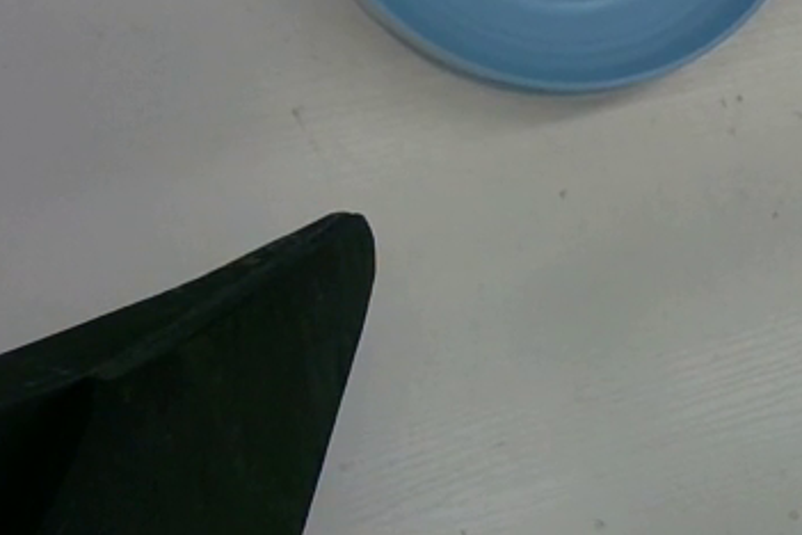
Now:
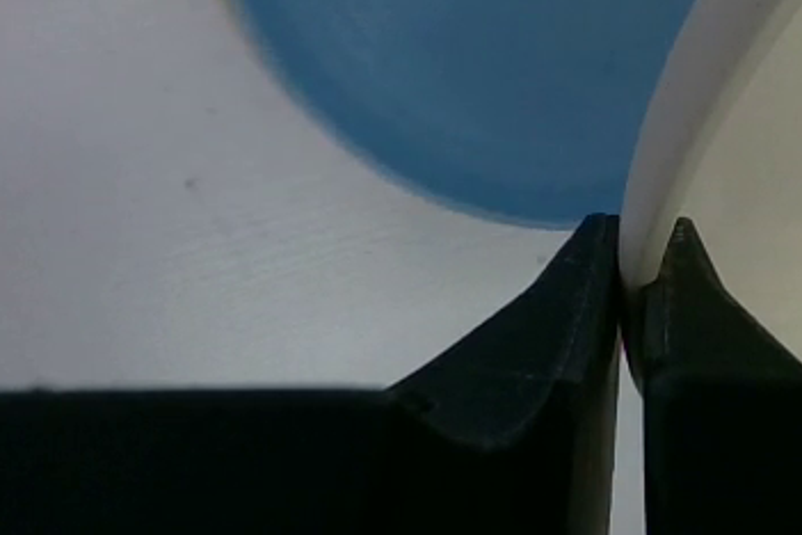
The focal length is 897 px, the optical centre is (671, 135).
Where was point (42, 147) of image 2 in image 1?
[199, 79]
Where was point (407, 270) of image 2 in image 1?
[454, 195]
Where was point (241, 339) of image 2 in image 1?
hidden
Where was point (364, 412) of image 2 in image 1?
on the gripper
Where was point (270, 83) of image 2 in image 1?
[359, 38]
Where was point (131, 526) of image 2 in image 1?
on the gripper
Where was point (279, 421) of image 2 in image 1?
on the gripper
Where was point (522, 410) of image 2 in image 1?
on the gripper
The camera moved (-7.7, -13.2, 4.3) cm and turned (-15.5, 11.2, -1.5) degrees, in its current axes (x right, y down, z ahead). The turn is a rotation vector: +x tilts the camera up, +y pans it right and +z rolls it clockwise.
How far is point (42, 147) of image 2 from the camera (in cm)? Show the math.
Same point in image 1: (199, 79)
Lens distortion: too large to triangulate
Estimated depth ≈ 27.8 cm
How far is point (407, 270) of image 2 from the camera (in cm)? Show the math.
Same point in image 1: (454, 195)
Lens distortion: small
Corrected for the turn = (454, 195) rotated by (15.5, -11.2, 1.5) degrees = (250, -64)
Parallax in y = -64 - 270 = -334 px
Pixels from centre = -64 - 135 = -199 px
Depth = (focal length * move down - pixels from centre * move ahead) / parallax = (897 * (-13.2) - (-199) * 4.3) / (-334) = (-11840.4 - (-855.7)) / (-334) = -10984.7 / (-334) = 32.9 cm
